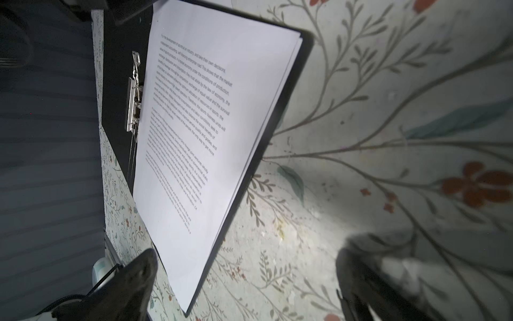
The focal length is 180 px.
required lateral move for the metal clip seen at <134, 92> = Left.
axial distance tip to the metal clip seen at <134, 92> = 22.4 cm.
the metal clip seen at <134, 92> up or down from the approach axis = Up.
